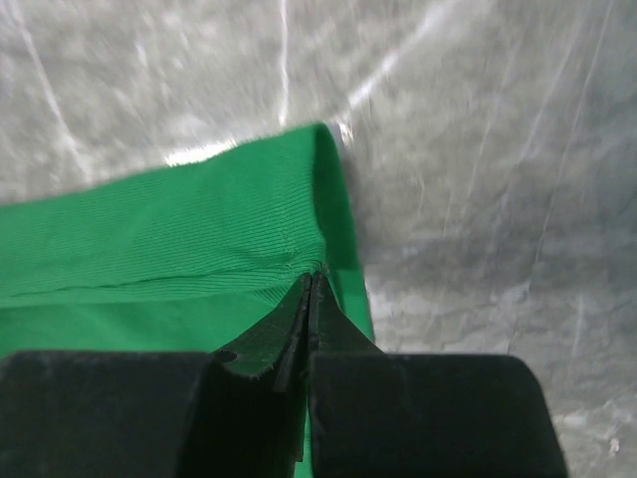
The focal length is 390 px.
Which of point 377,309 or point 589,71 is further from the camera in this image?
point 377,309

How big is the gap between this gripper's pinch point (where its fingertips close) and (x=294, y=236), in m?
0.029

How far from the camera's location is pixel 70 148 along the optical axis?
0.215 meters

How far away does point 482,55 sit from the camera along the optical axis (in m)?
0.152

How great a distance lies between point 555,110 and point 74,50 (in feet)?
0.755

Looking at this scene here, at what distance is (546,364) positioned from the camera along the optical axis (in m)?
0.173

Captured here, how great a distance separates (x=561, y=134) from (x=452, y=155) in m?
0.041

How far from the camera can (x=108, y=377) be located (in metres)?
0.033

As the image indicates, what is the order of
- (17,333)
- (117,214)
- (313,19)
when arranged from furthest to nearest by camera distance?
1. (17,333)
2. (117,214)
3. (313,19)

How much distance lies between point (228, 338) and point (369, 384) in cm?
19.6

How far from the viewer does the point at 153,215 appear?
201mm

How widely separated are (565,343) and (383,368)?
17.2 centimetres

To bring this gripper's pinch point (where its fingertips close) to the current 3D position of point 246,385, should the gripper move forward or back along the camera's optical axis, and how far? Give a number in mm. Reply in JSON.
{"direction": "back", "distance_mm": 106}

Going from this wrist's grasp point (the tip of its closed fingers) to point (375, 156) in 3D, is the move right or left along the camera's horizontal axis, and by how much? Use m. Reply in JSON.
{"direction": "right", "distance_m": 0.027}

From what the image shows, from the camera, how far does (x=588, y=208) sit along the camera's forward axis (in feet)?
0.508

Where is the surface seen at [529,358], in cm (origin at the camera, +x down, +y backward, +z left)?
(5.5, -17.5, -9.1)

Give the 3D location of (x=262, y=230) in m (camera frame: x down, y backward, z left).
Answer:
(-0.003, -0.176, 0.029)

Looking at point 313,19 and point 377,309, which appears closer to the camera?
point 313,19

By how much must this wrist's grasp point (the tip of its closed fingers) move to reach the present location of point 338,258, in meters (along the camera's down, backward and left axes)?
(-0.009, -0.031, -0.011)

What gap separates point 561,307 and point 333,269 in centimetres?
9.9

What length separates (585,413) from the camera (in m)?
0.174

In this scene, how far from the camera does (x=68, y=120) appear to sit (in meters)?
0.212

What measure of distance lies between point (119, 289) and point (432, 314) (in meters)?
0.164

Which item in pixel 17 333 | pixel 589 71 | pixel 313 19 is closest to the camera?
pixel 589 71

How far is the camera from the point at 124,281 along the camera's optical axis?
0.207 meters

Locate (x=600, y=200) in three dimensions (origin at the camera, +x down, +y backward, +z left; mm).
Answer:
(-14, -153, -108)

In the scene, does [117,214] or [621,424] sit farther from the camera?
[117,214]
